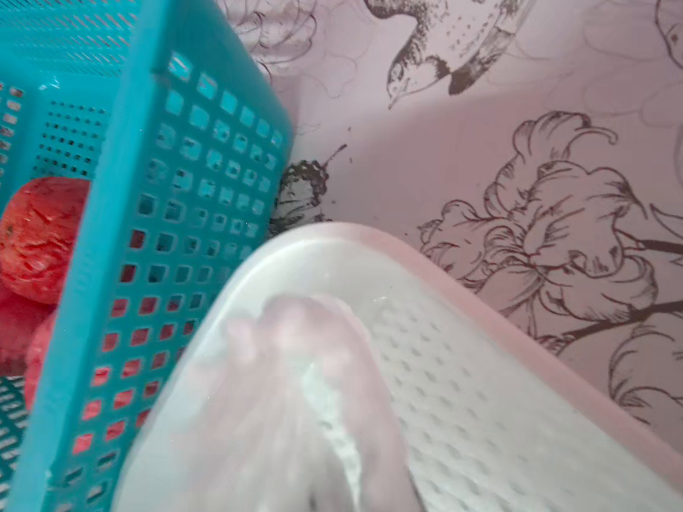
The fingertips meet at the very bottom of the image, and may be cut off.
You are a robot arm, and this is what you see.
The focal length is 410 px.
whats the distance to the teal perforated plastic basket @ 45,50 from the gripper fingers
335mm, roughly.

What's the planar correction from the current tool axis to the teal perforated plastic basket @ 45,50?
You'd move 215mm to the left and 76mm up.

